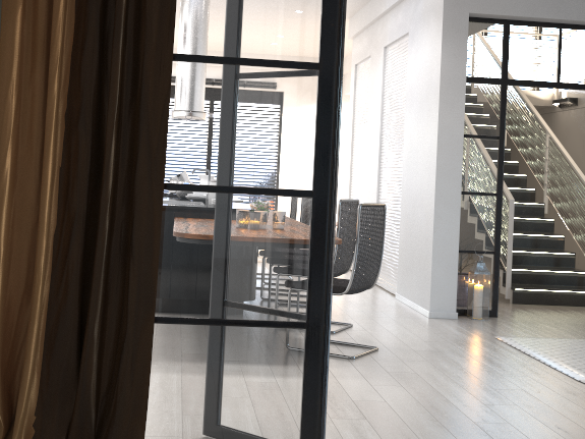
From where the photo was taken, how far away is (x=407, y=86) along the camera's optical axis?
9.08 metres

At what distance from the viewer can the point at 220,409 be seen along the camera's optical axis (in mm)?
3626

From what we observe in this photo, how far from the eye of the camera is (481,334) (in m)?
7.29

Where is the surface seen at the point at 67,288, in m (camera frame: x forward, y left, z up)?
(3.20, 0.79, -0.24)

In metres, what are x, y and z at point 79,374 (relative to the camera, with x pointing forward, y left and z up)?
(3.17, 0.74, -0.53)

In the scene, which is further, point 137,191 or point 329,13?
point 329,13

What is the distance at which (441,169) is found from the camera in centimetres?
798

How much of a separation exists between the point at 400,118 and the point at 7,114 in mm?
6702

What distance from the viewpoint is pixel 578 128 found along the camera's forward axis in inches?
522

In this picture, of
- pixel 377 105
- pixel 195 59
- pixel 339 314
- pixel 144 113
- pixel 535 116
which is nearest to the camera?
pixel 144 113

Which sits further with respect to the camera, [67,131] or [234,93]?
[234,93]

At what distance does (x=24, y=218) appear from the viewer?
319 centimetres

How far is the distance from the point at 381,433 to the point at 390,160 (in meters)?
5.79

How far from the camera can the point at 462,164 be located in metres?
8.00

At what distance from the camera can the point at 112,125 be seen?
10.3 feet

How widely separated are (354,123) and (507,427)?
7707mm

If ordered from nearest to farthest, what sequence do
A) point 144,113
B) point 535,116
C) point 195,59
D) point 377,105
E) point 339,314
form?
point 144,113 → point 195,59 → point 339,314 → point 377,105 → point 535,116

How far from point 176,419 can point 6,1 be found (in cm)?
172

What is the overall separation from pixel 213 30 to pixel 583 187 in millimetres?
7249

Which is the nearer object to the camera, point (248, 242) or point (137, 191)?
point (137, 191)

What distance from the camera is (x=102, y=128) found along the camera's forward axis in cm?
322

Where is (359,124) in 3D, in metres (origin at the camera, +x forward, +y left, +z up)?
(11.57, -0.86, 1.22)

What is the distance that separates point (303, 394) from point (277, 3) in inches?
61.5
